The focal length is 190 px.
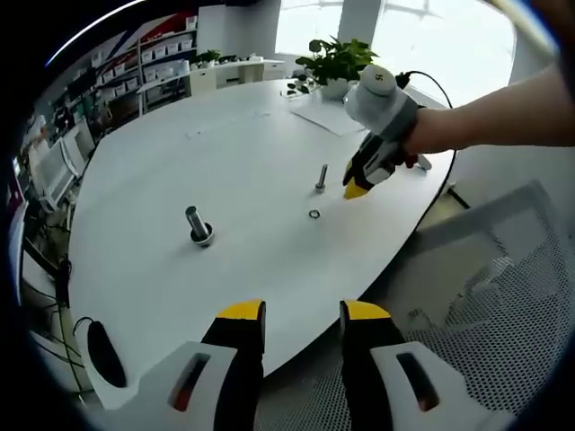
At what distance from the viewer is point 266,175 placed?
1.249ft

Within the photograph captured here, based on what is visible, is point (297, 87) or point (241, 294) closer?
point (241, 294)

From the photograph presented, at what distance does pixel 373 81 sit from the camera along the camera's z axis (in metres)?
0.14

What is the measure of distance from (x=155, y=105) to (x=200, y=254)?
4667 mm

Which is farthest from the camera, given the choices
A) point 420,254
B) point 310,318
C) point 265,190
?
point 265,190

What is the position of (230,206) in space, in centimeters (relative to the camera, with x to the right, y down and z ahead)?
(-12.1, -2.0, 31.9)

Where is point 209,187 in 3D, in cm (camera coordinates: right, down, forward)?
(-17.8, -6.1, 34.5)

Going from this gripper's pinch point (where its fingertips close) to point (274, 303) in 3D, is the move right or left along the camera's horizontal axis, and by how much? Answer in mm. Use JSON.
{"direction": "left", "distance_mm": 30}

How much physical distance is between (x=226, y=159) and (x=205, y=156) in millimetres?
63

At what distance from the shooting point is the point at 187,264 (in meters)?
0.24

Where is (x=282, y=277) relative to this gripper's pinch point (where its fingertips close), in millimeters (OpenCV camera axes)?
(-21, 30, 128)

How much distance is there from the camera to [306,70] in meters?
0.69

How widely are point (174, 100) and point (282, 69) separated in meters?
2.44

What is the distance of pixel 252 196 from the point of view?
339 millimetres

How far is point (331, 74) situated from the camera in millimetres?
694

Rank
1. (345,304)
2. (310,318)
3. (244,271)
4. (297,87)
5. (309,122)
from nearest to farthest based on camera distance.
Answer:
(345,304), (310,318), (244,271), (309,122), (297,87)

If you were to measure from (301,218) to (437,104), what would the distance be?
2556 millimetres

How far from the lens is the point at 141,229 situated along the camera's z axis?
0.27 m

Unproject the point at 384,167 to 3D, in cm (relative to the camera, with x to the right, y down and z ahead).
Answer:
(10.9, -6.6, 22.4)

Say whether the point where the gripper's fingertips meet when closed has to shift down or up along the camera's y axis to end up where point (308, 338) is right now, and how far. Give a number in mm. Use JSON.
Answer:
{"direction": "down", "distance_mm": 99}

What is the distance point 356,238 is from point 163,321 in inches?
12.75

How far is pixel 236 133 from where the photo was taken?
0.49 m

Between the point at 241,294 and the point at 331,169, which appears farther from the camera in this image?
the point at 331,169

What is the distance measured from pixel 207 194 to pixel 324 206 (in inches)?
8.82

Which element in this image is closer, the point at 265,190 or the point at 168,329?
the point at 168,329

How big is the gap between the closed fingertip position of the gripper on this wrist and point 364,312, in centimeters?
5.1

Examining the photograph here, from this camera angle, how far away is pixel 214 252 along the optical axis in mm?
261
